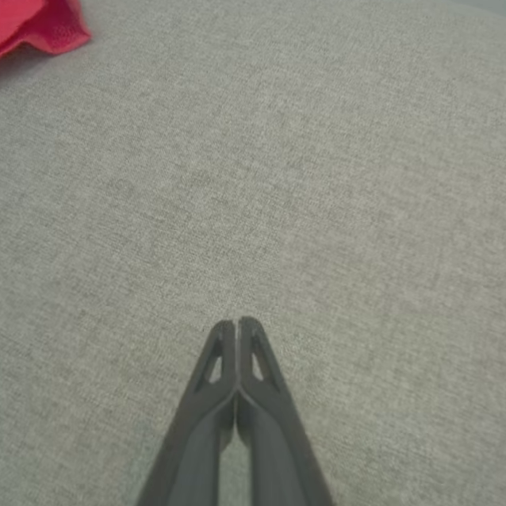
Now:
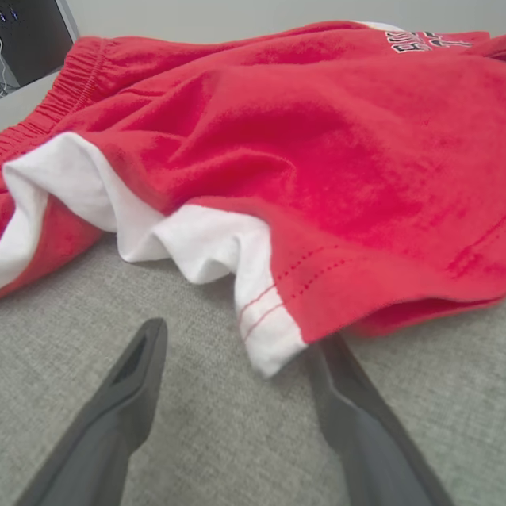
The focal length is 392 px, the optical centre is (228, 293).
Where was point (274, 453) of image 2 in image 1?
out of view
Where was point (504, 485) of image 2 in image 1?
out of view
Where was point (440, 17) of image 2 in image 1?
out of view
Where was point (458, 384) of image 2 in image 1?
out of view
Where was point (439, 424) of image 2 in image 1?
out of view
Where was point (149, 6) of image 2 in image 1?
out of view
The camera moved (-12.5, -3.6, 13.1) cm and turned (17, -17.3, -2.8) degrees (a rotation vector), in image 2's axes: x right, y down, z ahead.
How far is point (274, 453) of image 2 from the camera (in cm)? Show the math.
In image 1: out of view, so can't triangulate
Depth by eye ≈ 8.9 cm
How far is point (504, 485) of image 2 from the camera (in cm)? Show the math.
In image 1: out of view, so can't triangulate
Depth by eye ≈ 7.4 cm
